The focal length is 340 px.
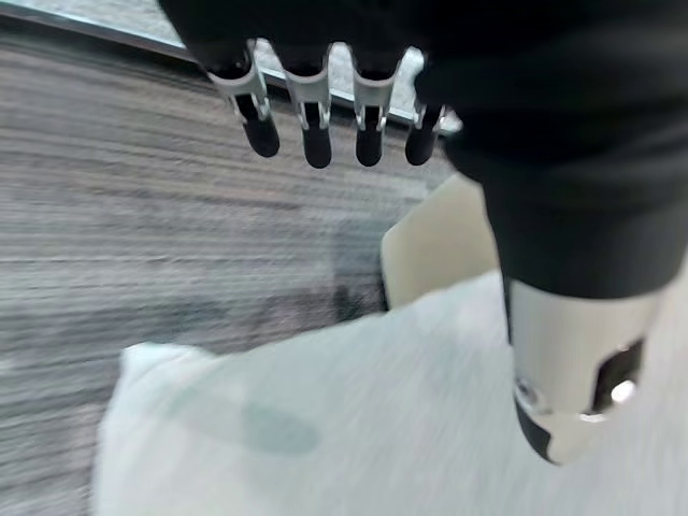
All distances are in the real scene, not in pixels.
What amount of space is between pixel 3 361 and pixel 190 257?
272mm

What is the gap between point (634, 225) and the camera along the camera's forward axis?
0.051 metres

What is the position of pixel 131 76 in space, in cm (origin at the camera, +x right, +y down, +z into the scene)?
(-38.2, -34.9, 58.6)

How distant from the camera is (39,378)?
1.504ft

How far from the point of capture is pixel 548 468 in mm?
122

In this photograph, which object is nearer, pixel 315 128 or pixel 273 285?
pixel 315 128

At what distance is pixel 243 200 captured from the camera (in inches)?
24.71

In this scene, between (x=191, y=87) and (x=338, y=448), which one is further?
(x=191, y=87)

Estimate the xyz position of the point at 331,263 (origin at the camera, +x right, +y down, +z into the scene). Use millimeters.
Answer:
(-41, -28, 686)

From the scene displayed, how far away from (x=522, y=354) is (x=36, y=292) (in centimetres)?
62.6

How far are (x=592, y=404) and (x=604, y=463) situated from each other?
7.2cm

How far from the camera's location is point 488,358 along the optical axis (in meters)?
0.145

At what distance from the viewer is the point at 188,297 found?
0.558 m

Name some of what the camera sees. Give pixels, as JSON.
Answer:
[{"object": "cushion", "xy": [324, 420]}]

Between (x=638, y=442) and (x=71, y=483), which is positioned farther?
(x=71, y=483)

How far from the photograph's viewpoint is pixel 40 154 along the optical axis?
50.8cm

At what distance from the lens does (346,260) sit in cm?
70.3

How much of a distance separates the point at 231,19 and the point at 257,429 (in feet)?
0.522
